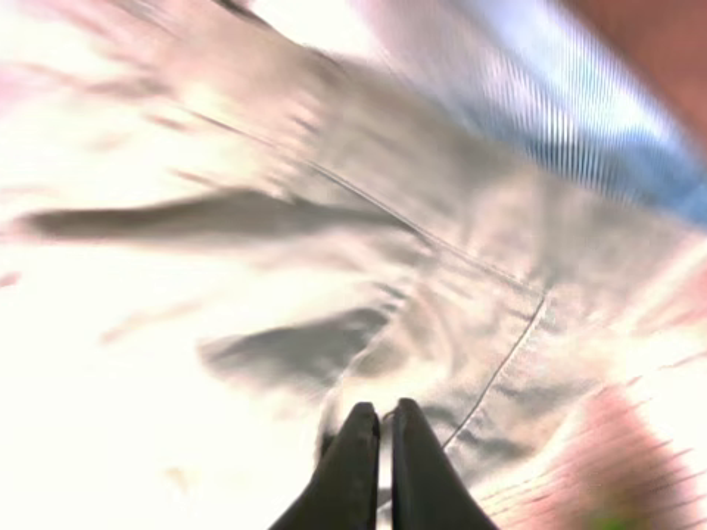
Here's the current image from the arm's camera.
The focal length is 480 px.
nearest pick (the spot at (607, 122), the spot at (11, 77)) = the spot at (607, 122)
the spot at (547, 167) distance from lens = 151 millimeters
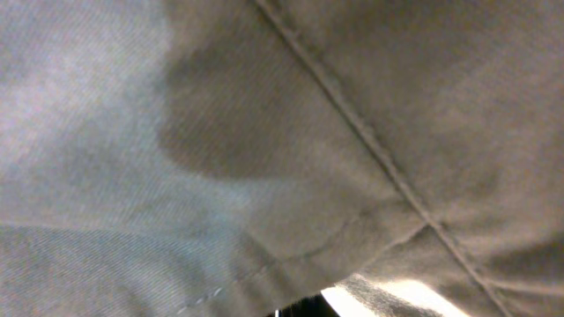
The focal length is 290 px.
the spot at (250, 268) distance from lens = 80 millimeters
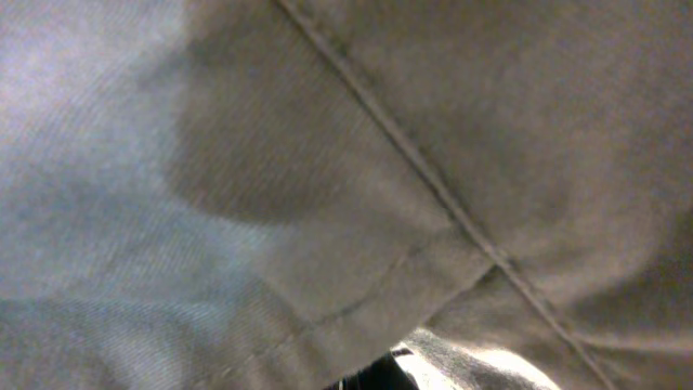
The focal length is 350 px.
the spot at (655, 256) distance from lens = 76 millimeters
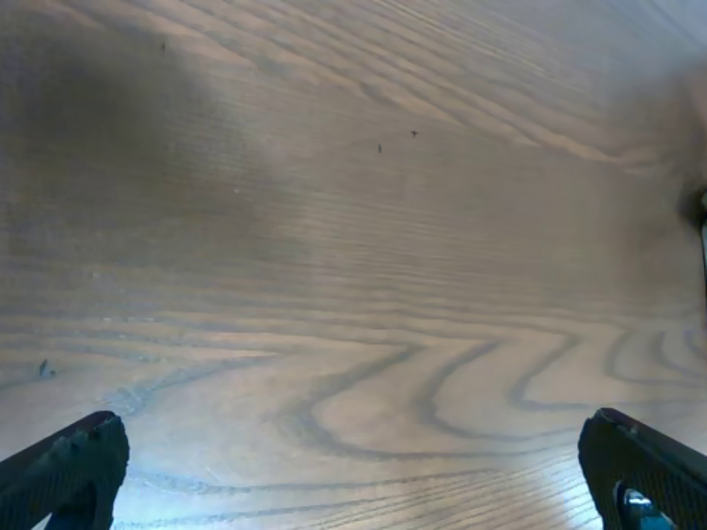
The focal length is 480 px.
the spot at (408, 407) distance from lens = 329 millimeters
